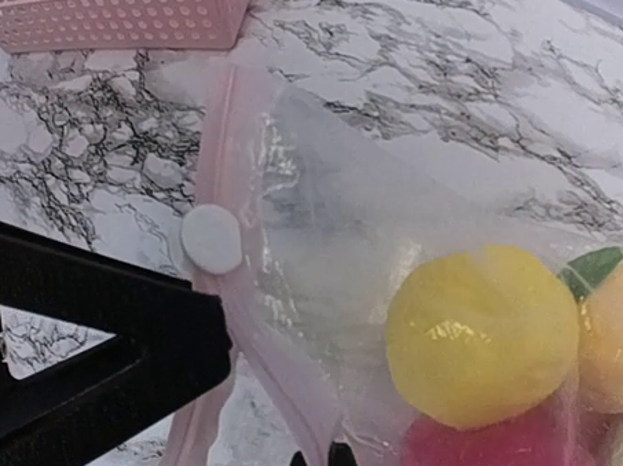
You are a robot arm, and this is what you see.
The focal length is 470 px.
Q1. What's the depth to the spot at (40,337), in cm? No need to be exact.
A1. Maybe 31 centimetres.

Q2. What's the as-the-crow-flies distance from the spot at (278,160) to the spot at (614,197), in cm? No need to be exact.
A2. ~27 centimetres

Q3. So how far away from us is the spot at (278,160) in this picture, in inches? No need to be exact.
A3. About 14 inches from the camera.

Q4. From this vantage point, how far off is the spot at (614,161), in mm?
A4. It's 339 millimetres away.

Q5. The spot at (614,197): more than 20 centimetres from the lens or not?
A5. yes

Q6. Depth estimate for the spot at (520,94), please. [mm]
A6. 364 millimetres or so.

